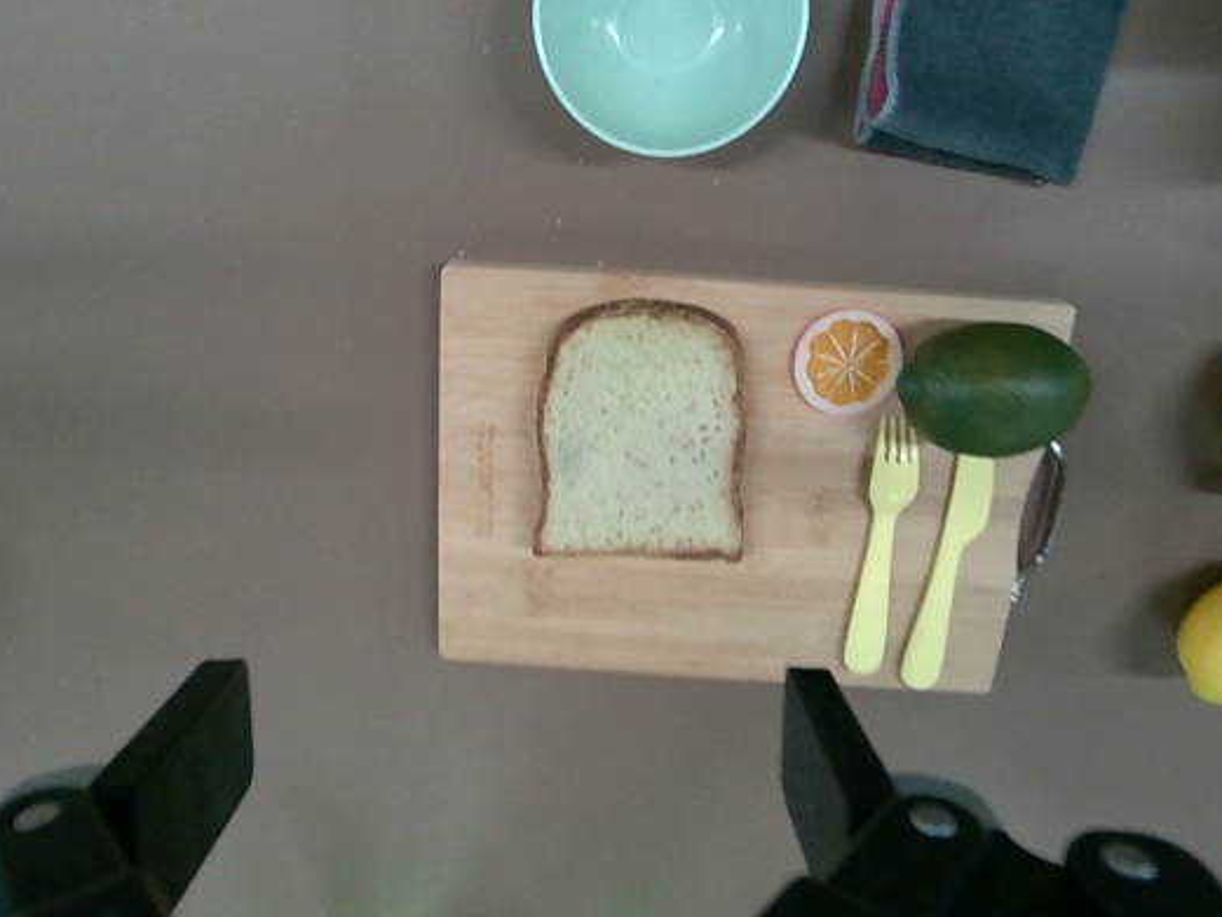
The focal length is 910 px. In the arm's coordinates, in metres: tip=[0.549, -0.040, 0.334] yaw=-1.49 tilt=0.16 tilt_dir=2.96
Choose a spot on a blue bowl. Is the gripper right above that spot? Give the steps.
Blue bowl: at (669, 1)
Where the gripper would land: (583, 306)
Error right in the picture ≈ 0.042 m
Error up in the picture ≈ 0.151 m
Picture right, in the arm's axes = (cos(yaw), sin(yaw)) = (cos(-1.49), sin(-1.49)) = (0.081, -0.997)
Picture up, in the arm's axes = (-sin(yaw), cos(yaw)) = (0.997, 0.081)
Move = error right × picture right + error up × picture up = 0.042 × (0.081, -0.997) + 0.151 × (0.997, 0.081) = (0.154, -0.030) m
New position = tip + move = (0.549, -0.040) + (0.154, -0.030) = (0.703, -0.070) m
Distance to move = √(0.154² + (-0.030)²) = 0.157 m
Lined up (within 0.02 m)? 0.157 ≥ 0.02, so no
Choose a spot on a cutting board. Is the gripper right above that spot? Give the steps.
Cutting board: at (763, 613)
Where the gripper would land: (583, 306)
Error right in the picture ≈ 0.103 m
Error up in the picture ≈ -0.185 m
Picture right, in the arm's axes = (cos(yaw), sin(yaw)) = (cos(-1.49), sin(-1.49)) = (0.081, -0.997)
Picture up, in the arm's axes = (-sin(yaw), cos(yaw)) = (0.997, 0.081)
Move = error right × picture right + error up × picture up = 0.103 × (0.081, -0.997) + (-0.185) × (0.997, 0.081) = (-0.176, -0.118) m
New position = tip + move = (0.549, -0.040) + (-0.176, -0.118) = (0.373, -0.158) m
Distance to move = √((-0.176)² + (-0.118)²) = 0.212 m
Lined up (within 0.02 m)? 0.212 ≥ 0.02, so no
